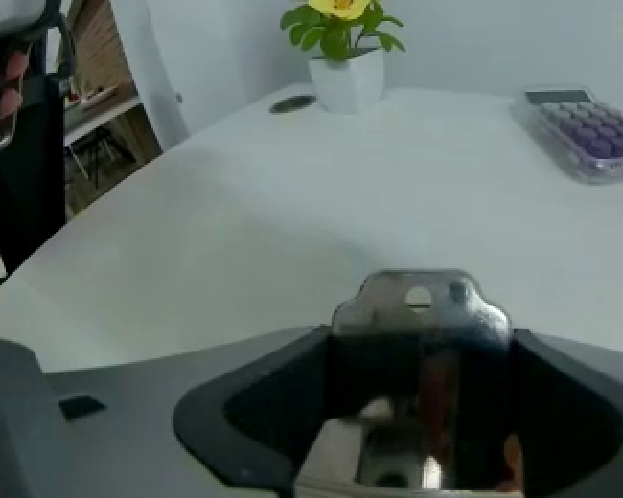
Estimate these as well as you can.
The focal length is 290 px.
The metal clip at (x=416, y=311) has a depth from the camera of 100 mm.
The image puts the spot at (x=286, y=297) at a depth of 167 mm.
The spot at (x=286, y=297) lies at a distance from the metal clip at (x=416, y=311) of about 84 mm.
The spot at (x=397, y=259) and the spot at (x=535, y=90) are 234 mm apart.
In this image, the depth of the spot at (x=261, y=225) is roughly 218 mm.
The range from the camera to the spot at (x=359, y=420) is 106 mm.
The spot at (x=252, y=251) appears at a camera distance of 201 mm.
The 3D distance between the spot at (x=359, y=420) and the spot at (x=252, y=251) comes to 126 mm.
